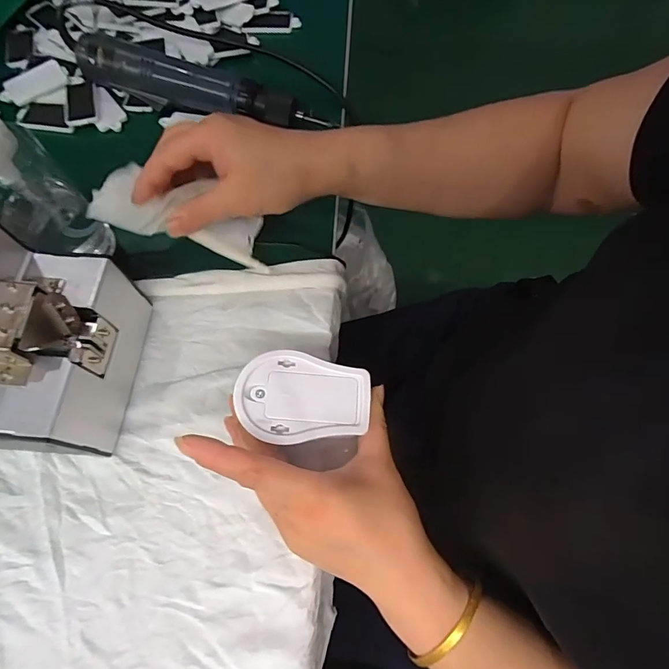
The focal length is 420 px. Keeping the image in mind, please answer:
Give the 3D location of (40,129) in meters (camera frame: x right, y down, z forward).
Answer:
(-0.303, -0.211, 0.431)

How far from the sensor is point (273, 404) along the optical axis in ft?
0.909

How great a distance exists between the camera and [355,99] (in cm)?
143.4

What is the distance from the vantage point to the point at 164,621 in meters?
0.273

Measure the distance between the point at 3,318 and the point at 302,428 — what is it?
0.188 meters

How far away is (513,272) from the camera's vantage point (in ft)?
3.847

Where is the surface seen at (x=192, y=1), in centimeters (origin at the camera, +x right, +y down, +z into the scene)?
(-16.3, -38.1, 47.8)

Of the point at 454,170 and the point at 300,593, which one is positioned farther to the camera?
the point at 454,170

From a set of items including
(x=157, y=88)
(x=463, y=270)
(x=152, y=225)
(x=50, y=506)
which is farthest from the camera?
(x=463, y=270)

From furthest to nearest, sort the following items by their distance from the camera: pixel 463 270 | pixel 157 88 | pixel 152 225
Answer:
1. pixel 463 270
2. pixel 157 88
3. pixel 152 225

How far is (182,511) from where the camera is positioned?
299 mm

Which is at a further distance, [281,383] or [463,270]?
[463,270]

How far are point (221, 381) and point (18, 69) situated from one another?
43.5cm

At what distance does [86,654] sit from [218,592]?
0.287 ft

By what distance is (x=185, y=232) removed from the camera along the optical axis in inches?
12.15

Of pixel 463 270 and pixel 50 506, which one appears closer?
pixel 50 506

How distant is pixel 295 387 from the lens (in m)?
0.283

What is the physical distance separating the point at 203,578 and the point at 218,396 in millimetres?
125

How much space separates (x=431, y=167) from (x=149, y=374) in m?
0.273

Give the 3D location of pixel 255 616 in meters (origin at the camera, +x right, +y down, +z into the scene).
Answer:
(-0.052, 0.184, 0.273)

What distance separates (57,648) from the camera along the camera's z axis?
26.8 cm

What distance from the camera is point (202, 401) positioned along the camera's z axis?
0.327 meters

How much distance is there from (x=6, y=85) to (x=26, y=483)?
0.416 meters
